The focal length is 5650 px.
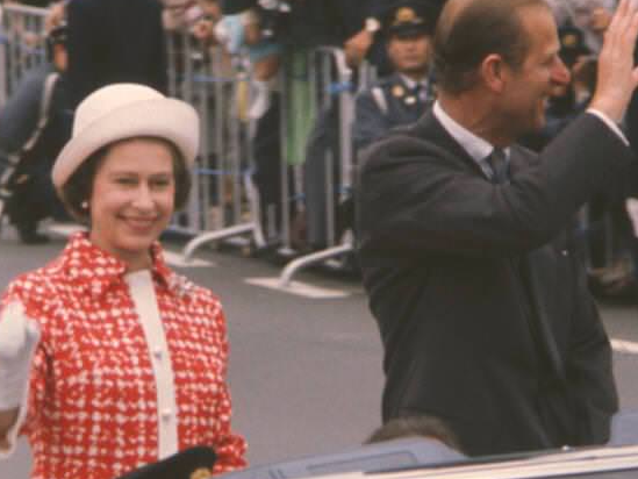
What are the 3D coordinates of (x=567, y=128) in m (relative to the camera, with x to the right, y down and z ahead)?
(0.45, -0.20, 10.20)

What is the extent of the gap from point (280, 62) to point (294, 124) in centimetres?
34

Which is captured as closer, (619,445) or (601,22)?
(619,445)

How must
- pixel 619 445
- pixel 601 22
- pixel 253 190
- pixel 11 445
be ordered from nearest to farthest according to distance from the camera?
pixel 619 445 → pixel 11 445 → pixel 601 22 → pixel 253 190

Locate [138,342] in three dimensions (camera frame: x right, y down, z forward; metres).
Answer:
(-0.31, 0.18, 9.64)

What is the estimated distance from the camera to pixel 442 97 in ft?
33.5

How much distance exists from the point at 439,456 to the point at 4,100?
95.5ft

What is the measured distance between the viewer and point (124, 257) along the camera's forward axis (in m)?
9.74

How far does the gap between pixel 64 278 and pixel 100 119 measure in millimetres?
280

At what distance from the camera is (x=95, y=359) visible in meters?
9.56

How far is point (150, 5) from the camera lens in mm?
27990

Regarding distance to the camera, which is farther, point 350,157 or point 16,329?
point 350,157

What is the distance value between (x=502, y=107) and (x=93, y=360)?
984 millimetres

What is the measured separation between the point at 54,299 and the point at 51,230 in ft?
78.8

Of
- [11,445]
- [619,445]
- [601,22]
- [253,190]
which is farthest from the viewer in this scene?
[253,190]

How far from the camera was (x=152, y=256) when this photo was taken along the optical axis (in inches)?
388

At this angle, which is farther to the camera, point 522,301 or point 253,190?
point 253,190

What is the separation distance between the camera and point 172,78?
31925 millimetres

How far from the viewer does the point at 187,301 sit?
9911 millimetres

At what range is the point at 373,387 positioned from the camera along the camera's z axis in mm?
22984

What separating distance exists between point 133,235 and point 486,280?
2.79 feet

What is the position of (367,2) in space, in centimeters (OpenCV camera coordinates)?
(25, -119, 2841)

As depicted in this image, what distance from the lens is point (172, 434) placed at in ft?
31.6
